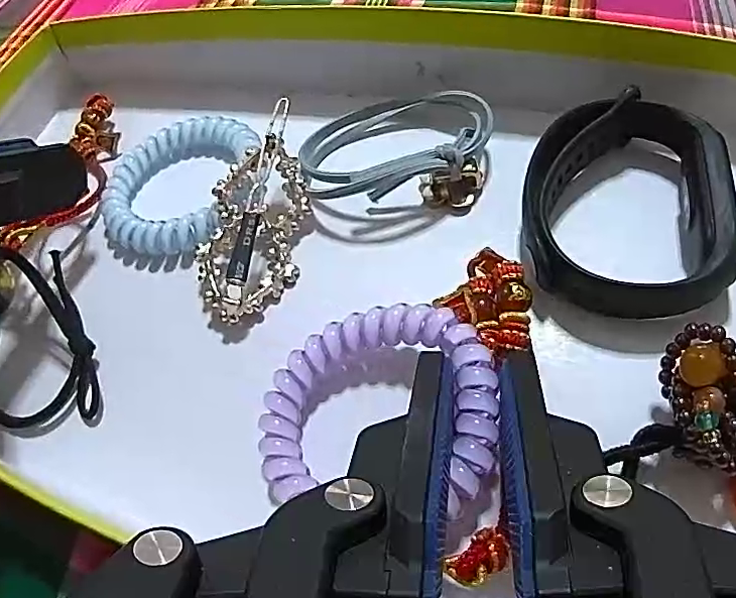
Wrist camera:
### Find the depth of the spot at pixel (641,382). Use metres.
0.129 metres

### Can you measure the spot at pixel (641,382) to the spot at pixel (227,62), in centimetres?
16.3 centimetres

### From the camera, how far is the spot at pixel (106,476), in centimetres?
14.0 centimetres

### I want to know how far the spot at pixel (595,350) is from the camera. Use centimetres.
13.5 centimetres

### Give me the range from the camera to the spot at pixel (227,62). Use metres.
0.197 metres

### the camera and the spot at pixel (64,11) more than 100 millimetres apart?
yes

